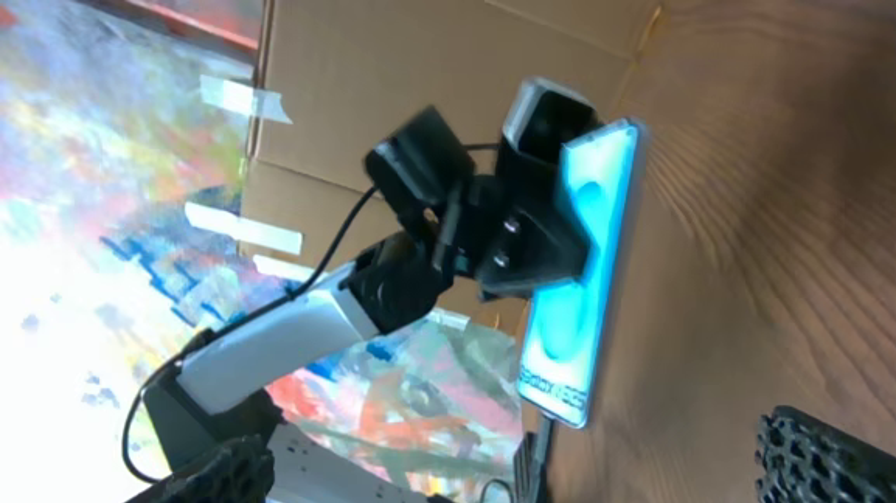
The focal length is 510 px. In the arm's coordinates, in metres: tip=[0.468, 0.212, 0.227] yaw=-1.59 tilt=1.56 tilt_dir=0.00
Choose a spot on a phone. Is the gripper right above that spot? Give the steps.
Phone: at (601, 160)
Where the gripper would land: right of the image
Offset right in the image: about 0.037 m (measured parallel to the ground, though from here the point appears left of the landing spot)
Offset up in the image: about 0.173 m
Image right, in the arm's axes = (cos(yaw), sin(yaw)) = (cos(-1.59), sin(-1.59)) = (-0.019, -1.000)
Image up, in the arm's axes = (-sin(yaw), cos(yaw)) = (1.000, -0.019)
Move = offset right * image right + offset up * image up = 0.037 * (-0.019, -1.000) + 0.173 * (1.000, -0.019) = (0.172, -0.040) m
Target = tip + move = (0.468, 0.212) + (0.172, -0.040) = (0.640, 0.172) m
Length of the move = sqrt(0.172^2 + (-0.040)^2) = 0.177 m
Lined up (within 0.02 m)? 0.177 >= 0.02, so no
